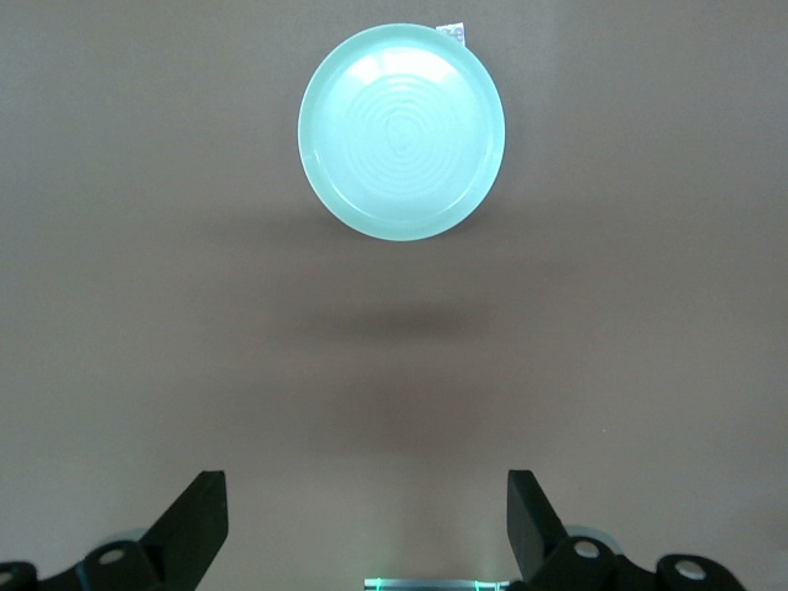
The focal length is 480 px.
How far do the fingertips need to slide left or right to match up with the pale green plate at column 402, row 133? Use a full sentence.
Taken left-right from the claw, the pale green plate is located 13 millimetres right.
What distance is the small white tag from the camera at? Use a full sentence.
Measured from the camera, the small white tag is 407 millimetres away.
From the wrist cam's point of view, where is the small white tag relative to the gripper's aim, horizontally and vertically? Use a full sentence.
Aiming the tool tip at the small white tag without moving forward requires 56 millimetres right and 272 millimetres up.
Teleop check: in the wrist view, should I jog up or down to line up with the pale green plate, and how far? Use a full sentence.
In the gripper frame, the vertical correction needed to align with the pale green plate is 190 millimetres up.
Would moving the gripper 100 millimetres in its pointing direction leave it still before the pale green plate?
yes
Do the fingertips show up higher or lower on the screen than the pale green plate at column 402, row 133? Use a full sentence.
The fingertips are lower in the photo.
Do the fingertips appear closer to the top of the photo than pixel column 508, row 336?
No.
